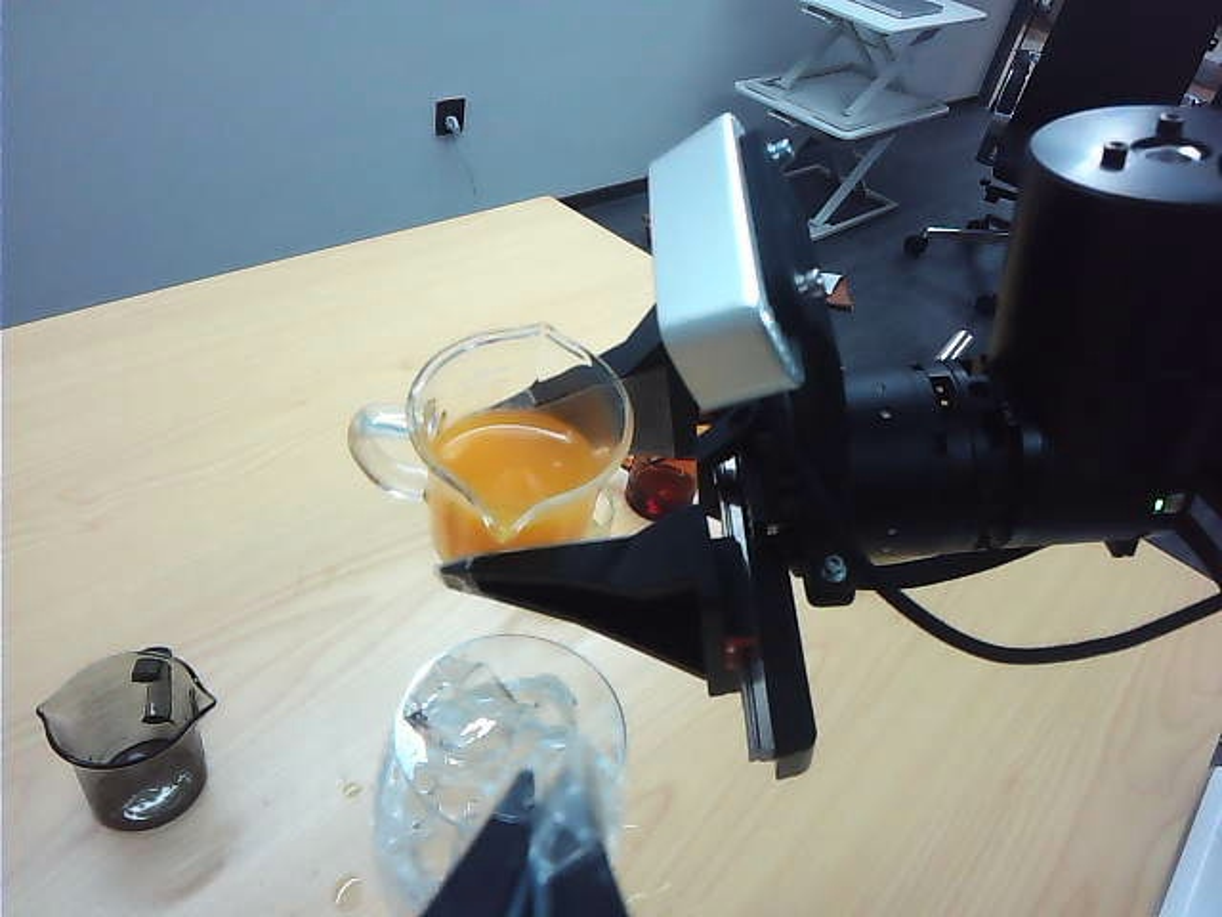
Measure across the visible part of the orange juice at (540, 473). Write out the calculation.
True size ≈ 4.8 cm
Endpoints: (430, 490), (604, 464)
Size in pixels = √((604 - 430)² + (490 - 464)²) = 176 px
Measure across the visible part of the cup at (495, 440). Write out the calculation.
True size ≈ 8.1 cm
Endpoints: (357, 462), (631, 420)
Size in pixels = √((631 - 357)² + (462 - 420)²) = 277 px
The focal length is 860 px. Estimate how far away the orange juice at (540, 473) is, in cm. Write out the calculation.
Distance from the camera = focal length · true size / size in pixels = 860 · 4.8 / 176 = 23.5 cm
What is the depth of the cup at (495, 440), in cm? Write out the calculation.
Distance from the camera = focal length · true size / size in pixels = 860 · 8.1 / 277 = 25.1 cm
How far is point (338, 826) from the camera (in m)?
0.413
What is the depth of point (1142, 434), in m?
0.214
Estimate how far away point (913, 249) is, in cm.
307.2
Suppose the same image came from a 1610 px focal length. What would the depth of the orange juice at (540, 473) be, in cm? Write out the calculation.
Distance from the camera = focal length · true size / size in pixels = 1610 · 4.8 / 176 = 43.9 cm
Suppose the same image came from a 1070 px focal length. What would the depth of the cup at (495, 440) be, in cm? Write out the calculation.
Distance from the camera = focal length · true size / size in pixels = 1070 · 8.1 / 277 = 31.3 cm
